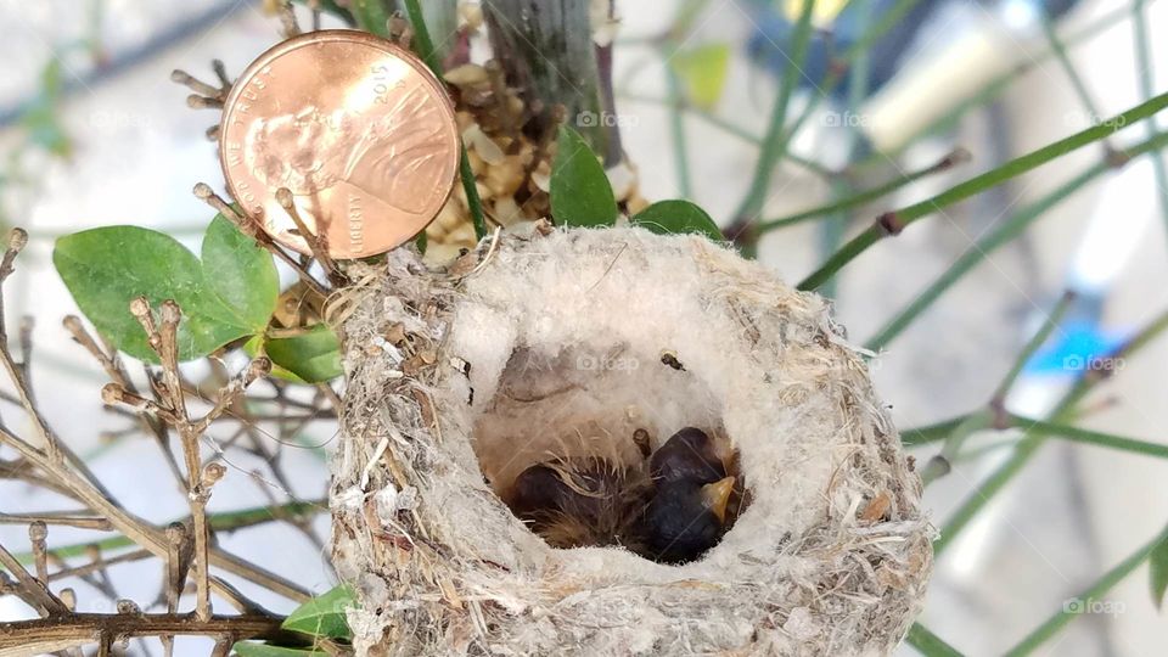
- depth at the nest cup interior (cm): 13.4
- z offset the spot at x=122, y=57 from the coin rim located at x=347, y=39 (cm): 6.1
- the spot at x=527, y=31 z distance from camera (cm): 12.1
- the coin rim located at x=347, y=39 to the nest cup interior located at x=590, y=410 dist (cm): 4.5
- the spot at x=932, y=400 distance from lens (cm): 18.5
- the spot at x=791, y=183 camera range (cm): 18.3
